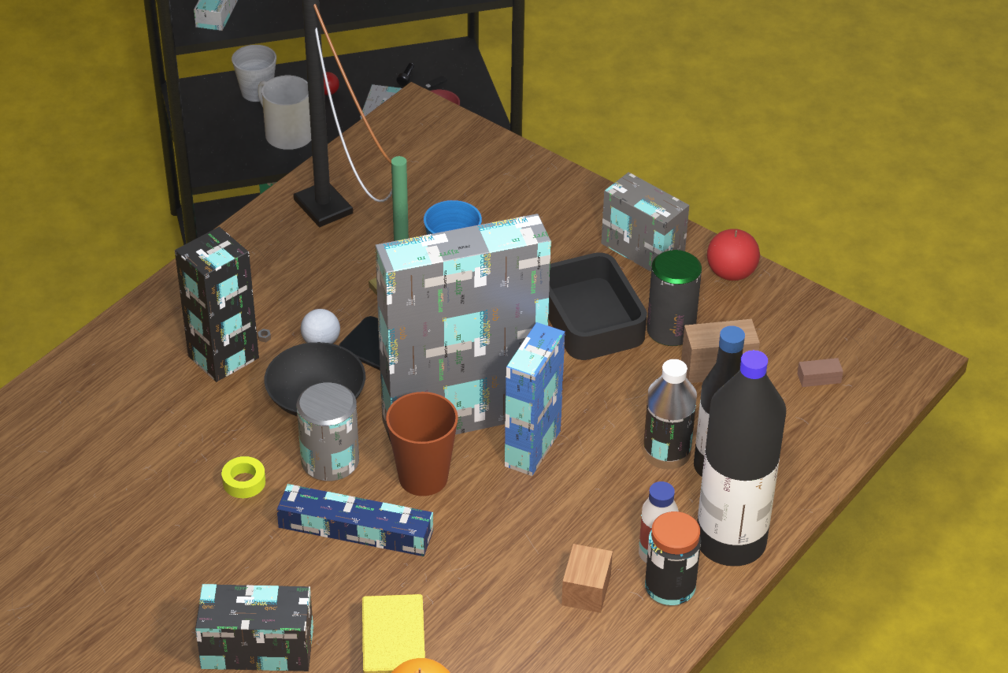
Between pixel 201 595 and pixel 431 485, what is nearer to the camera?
pixel 201 595

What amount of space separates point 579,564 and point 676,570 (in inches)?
4.70

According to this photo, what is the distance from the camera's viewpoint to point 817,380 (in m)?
2.84

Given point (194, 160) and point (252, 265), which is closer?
point (252, 265)

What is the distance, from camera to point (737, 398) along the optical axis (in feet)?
8.05

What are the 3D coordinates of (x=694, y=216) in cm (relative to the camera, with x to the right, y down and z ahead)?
(37.7, -23.7, 424.8)

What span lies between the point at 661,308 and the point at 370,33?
1.99 meters

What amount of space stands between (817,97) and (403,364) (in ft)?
6.88

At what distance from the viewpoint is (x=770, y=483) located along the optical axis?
253.9 centimetres

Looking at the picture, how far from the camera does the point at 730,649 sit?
348.0 centimetres

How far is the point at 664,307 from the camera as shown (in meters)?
2.85

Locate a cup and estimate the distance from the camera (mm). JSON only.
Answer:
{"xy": [422, 440], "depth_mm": 2719}

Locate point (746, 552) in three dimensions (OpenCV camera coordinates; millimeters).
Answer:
(294, 262, 2608)

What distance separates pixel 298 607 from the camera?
8.104 feet

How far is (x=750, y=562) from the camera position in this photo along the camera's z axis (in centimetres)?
262.5

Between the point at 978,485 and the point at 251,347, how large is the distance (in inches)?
58.47

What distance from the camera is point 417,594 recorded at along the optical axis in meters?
2.54

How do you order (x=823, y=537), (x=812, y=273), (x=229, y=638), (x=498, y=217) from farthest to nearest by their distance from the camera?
(x=812, y=273)
(x=823, y=537)
(x=498, y=217)
(x=229, y=638)
